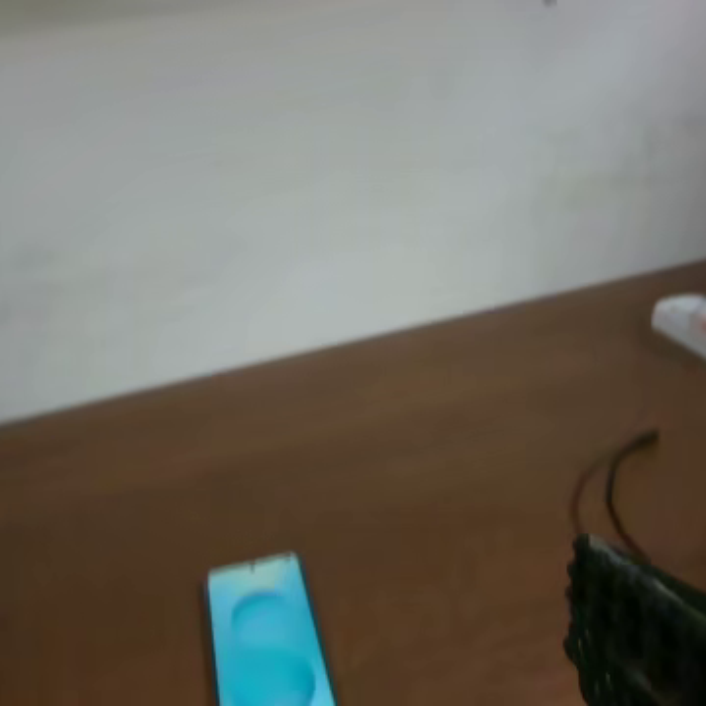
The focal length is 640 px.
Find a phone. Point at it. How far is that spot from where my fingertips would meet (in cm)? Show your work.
Where the fingertips would meet: pixel (269, 579), depth ≈ 9.5 cm
Phone: pixel (267, 650), depth ≈ 40.7 cm
Ahead = object depth − fingertip depth = 40.7 − 9.5 = 31.2 cm
Right of the fingertips ≈ -0.5 cm
Down from the fingertips ≈ 15.6 cm
Total distance = √(ahead² + right² + down²) = √(31.2² + (-0.5)² + 15.6²) = 34.9 cm
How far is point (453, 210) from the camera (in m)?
0.690
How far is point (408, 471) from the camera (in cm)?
54.4
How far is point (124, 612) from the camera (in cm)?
44.9
